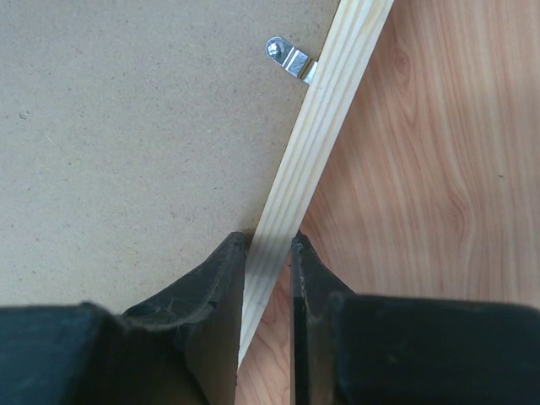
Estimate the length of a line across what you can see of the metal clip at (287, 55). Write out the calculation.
True size: about 1.9 cm
Edges: (267, 41), (313, 74)
Size in pixels = sqrt((313 - 267)^2 + (74 - 41)^2) = 57 px
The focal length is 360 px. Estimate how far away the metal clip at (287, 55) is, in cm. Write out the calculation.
Depth = focal length * true size / size in pixels = 360 * 1.9 / 57 = 12.0 cm
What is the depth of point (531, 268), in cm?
14.0
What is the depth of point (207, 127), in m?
0.14
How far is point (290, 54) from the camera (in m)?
0.12
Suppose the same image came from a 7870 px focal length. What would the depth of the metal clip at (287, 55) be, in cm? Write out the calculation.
Depth = focal length * true size / size in pixels = 7870 * 1.9 / 57 = 262.3 cm
